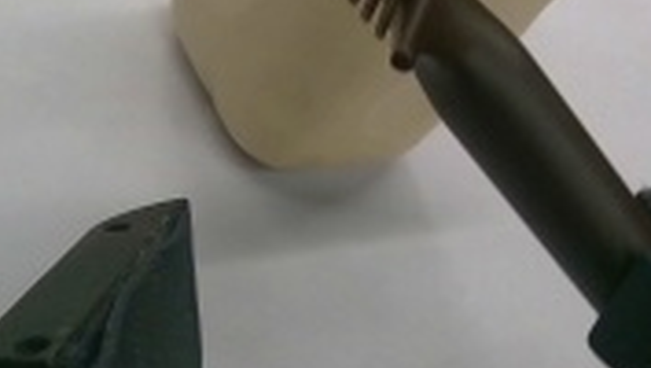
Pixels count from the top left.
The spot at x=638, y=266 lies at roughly 5.2 inches from the camera.
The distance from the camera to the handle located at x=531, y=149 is 5.1 inches.
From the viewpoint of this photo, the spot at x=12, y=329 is 2.8 inches away.
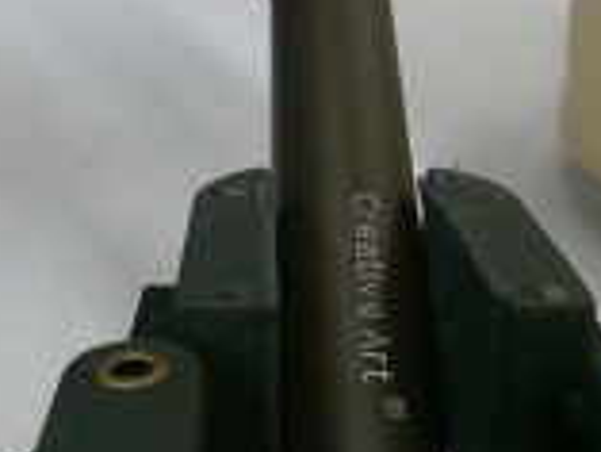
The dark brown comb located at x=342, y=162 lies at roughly 3.7 inches from the camera.
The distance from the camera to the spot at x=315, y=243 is 3.6 inches.
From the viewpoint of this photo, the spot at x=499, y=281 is 3.0 inches away.
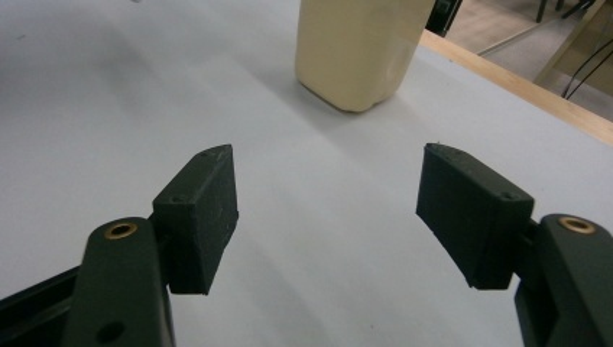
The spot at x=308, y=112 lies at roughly 10.7 inches from the camera.
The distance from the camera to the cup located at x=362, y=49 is 9.0 inches.
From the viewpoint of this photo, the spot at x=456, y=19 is 92.7 inches away.
